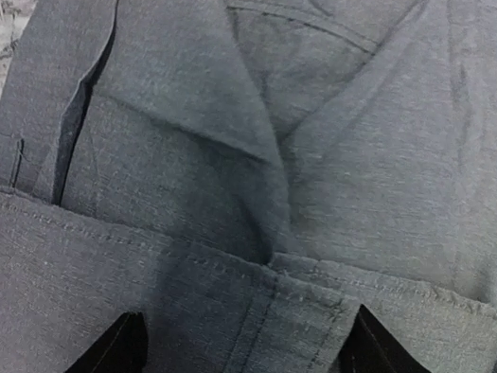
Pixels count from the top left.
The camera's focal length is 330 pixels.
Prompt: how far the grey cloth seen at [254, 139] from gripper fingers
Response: About 6.7 centimeters.

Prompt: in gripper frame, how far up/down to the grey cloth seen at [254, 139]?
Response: Up by 4.3 centimeters.

